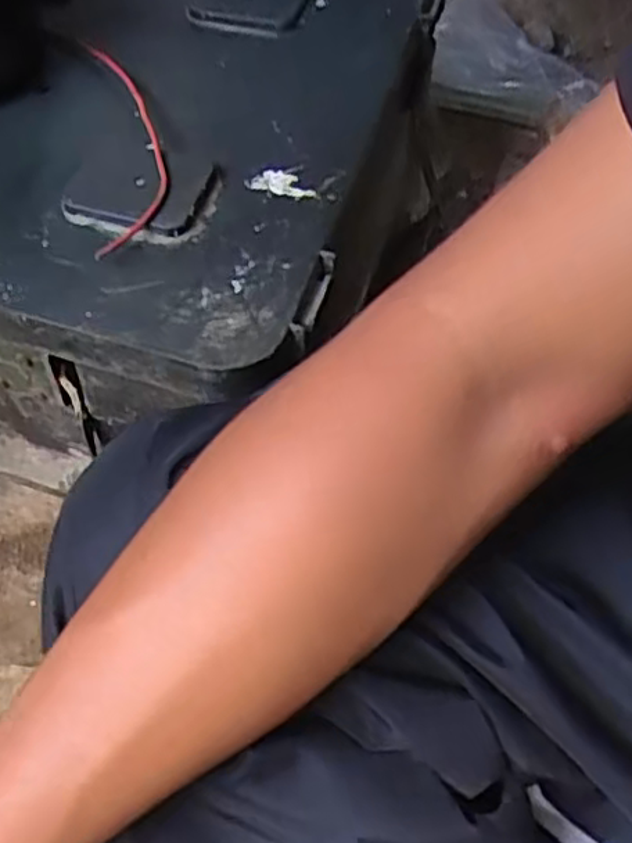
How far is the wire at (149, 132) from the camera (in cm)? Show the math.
Opposite edges: (85, 43), (99, 259)
True span ≈ 11.7 cm
Span in the image = √((99 − 85)² + (259 − 43)²) = 216 px
Focal length ≈ 850 px
Distance = focal length × true span ÷ span in the image = 850 × 11.7 ÷ 216 = 46.0 cm
